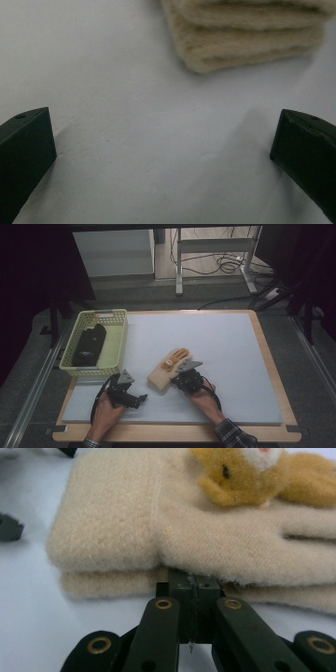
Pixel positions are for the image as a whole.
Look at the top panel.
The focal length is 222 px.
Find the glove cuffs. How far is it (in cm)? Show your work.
Pixel: (248, 41)
Edges: (172, 36), (323, 36)
Size in pixels = 323 - 172 = 151 px
Actual size ~ 7.7 cm
Depth = focal length * actual size / size in pixels = 222 * 7.7 / 151 = 11.3 cm
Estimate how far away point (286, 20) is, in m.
0.102
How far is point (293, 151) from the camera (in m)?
0.073
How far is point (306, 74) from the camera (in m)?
0.115
